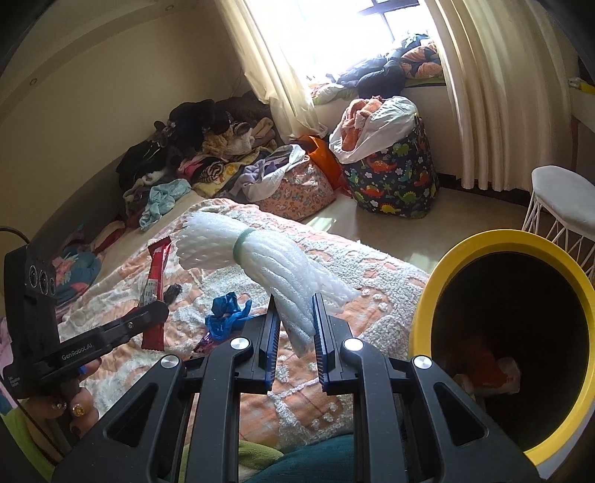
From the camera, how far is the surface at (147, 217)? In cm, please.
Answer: The camera is 113.2 cm from the surface at (147, 217).
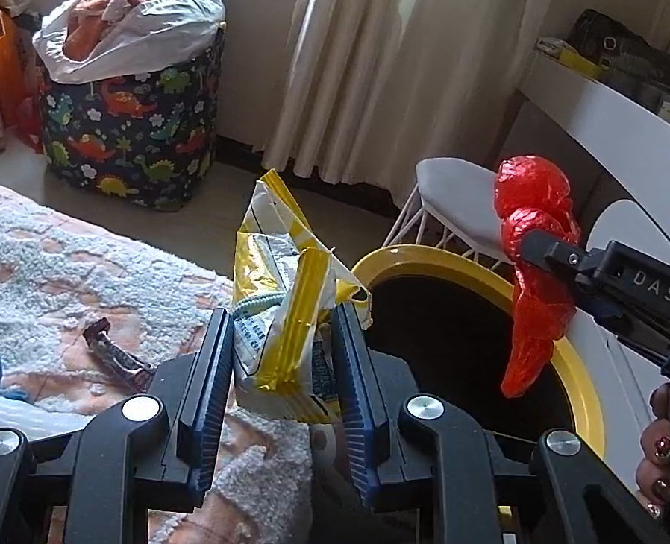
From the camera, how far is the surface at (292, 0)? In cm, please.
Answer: The camera is 115.4 cm from the surface at (292, 0).
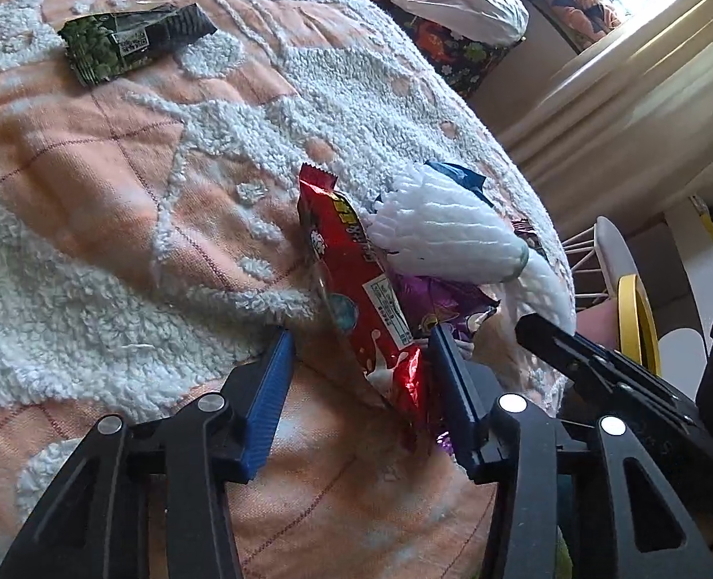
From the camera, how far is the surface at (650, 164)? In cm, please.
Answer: The camera is 87.0 cm from the surface at (650, 164).
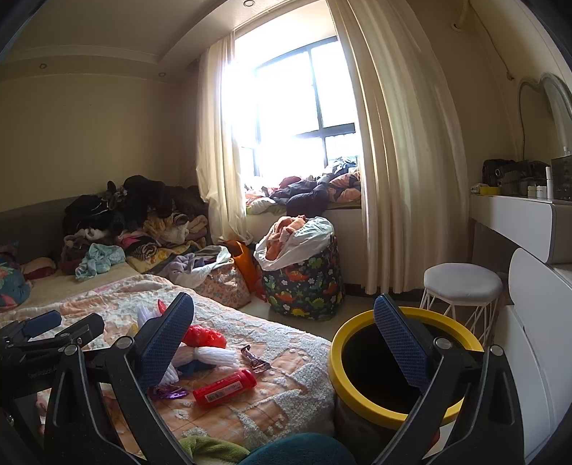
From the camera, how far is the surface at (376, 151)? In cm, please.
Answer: The camera is 114.1 cm from the surface at (376, 151).
